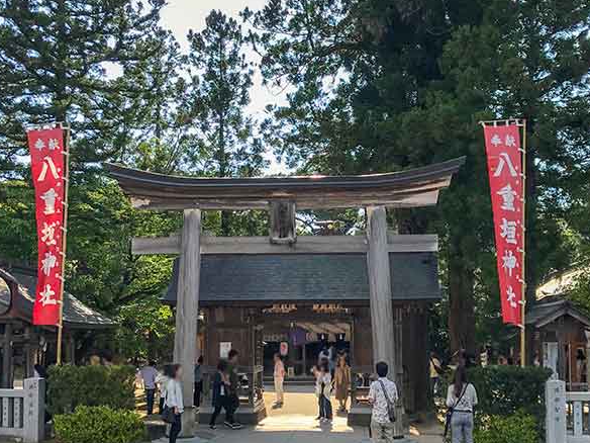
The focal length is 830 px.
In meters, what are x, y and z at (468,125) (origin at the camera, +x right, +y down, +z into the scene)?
(4.17, -2.30, 19.98)

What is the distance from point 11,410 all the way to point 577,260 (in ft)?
52.6

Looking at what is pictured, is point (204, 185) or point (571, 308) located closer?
point (204, 185)

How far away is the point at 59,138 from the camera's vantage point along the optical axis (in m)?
17.2

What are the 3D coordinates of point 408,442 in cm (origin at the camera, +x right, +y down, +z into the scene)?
(213, 414, 1576)

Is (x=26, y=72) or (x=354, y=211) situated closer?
(x=26, y=72)

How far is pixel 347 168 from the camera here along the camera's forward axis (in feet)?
77.3

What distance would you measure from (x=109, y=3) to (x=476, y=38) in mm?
12198

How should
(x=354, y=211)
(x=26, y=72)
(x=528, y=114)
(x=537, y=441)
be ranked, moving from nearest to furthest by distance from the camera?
(x=537, y=441) → (x=528, y=114) → (x=26, y=72) → (x=354, y=211)

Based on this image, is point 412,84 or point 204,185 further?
point 412,84

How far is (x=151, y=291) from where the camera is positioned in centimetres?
2744

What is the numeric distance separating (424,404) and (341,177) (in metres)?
9.02

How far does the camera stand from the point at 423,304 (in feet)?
72.6

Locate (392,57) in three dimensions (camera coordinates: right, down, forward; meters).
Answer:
(2.78, -4.67, 23.60)

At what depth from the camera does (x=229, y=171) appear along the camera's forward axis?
3173 centimetres

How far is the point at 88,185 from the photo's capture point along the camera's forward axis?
26.0 m

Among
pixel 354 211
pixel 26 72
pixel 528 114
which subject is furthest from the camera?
pixel 354 211

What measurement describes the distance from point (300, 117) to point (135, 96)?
253 inches

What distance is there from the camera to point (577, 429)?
14.9m

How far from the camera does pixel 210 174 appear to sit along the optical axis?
31612mm

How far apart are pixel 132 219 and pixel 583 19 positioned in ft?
49.0

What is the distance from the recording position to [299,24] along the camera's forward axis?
24.4m

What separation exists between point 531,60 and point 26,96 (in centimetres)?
1571
